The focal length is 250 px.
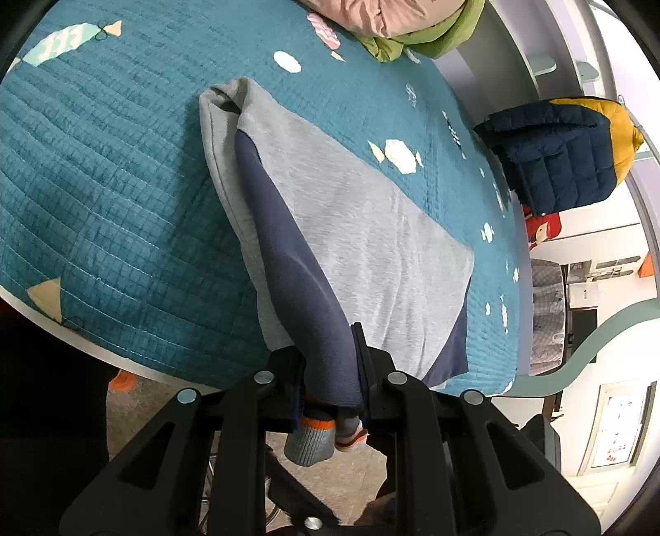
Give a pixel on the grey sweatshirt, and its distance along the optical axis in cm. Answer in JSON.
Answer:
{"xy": [363, 231], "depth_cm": 22.7}

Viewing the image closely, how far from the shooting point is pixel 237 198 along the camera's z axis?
14.6cm

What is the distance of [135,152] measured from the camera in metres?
0.13

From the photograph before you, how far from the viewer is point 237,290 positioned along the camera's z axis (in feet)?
0.59

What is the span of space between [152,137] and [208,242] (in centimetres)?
9.7

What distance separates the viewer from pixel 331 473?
68.6 cm

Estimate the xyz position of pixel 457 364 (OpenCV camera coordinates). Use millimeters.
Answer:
(206, 161, 350)

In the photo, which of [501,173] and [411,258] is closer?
[411,258]

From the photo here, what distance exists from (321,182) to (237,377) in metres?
0.17

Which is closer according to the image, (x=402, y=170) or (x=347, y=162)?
(x=347, y=162)

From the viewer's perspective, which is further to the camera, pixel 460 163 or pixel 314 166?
pixel 460 163

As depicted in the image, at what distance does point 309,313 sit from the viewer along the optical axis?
0.350 ft

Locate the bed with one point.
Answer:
[103,186]

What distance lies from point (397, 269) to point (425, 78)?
74.9cm

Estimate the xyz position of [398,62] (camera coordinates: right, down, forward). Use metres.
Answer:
(0.181, -0.541, 0.494)

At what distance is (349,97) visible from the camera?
316mm

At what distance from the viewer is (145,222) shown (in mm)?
135

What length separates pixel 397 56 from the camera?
426 millimetres

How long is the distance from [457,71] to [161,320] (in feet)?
4.22

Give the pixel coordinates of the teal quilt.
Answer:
(103, 165)
